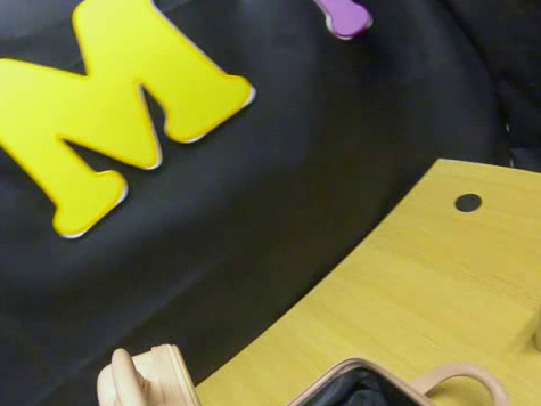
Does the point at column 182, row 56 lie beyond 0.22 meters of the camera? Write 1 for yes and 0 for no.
1
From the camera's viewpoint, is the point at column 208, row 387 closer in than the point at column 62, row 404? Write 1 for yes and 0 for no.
0
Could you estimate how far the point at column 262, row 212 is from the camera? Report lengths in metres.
Approx. 0.541 meters.
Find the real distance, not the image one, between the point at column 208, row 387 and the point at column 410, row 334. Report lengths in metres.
Approx. 0.329 meters.
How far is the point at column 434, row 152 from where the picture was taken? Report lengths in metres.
Approx. 0.760 meters.
